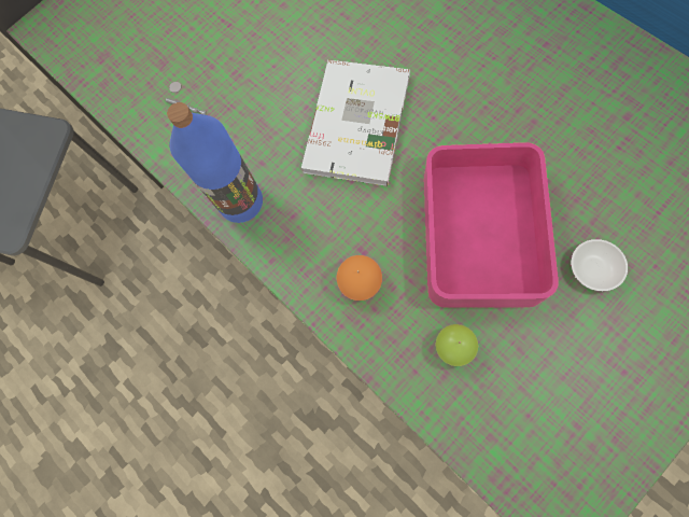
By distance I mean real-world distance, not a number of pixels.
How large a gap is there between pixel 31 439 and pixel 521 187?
177.4 cm

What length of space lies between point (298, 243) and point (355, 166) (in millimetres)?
179

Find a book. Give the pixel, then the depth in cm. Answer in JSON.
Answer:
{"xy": [356, 122], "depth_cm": 98.8}

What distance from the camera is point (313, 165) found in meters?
0.97

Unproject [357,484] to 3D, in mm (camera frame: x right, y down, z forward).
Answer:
(42, 710, 1629)

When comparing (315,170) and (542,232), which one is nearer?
(542,232)

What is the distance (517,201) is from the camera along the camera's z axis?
3.079ft

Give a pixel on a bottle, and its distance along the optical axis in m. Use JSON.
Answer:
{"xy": [213, 164], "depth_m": 0.756}

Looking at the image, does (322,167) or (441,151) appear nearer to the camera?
(441,151)

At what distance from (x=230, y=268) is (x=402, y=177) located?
1.05 metres

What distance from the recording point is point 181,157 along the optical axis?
743 mm

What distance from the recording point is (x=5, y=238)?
1.45 meters

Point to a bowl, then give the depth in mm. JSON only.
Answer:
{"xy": [599, 265], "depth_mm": 894}

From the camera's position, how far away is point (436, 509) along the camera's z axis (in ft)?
5.22

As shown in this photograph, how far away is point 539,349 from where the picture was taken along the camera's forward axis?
867 mm

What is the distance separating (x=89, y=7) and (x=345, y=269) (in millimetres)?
868

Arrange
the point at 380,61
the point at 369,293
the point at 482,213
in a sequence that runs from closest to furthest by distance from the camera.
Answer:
1. the point at 369,293
2. the point at 482,213
3. the point at 380,61

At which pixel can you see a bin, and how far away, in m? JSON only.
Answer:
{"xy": [489, 226], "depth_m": 0.930}

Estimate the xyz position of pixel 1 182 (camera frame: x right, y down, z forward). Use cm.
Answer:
(-101.8, -22.6, 150.7)

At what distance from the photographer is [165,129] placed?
1043 millimetres

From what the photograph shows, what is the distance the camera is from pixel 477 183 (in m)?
0.95
